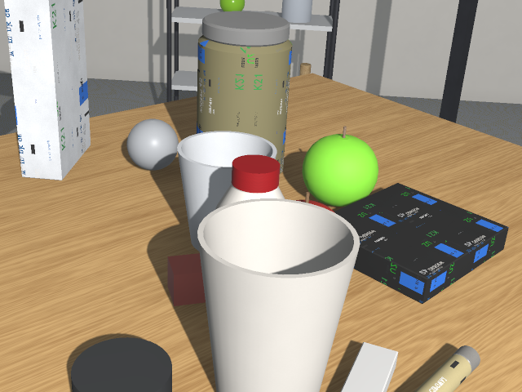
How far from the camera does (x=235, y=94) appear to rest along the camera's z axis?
2.021 feet

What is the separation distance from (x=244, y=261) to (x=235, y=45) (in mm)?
256

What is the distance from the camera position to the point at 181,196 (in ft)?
2.084

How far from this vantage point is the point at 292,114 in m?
0.852

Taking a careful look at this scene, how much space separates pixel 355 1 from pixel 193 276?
8.308 feet

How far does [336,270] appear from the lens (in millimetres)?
338

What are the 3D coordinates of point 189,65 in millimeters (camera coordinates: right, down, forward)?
(-299, -545, 2960)

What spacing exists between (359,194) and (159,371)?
0.927 ft

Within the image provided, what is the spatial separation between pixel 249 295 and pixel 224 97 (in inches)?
12.36

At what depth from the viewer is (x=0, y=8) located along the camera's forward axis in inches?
113.17

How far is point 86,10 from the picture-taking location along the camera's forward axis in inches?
112.98

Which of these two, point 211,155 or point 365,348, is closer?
point 365,348

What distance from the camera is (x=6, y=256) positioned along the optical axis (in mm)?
528

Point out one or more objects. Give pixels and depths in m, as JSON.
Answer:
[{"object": "box", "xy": [419, 240], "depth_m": 0.540}, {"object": "cup", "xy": [273, 309], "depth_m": 0.339}]

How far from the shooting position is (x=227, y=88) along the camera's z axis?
2.019 feet

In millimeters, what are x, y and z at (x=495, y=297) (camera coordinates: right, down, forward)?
(170, 74, 514)

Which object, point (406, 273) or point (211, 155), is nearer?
point (406, 273)

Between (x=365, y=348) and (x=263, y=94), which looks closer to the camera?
(x=365, y=348)
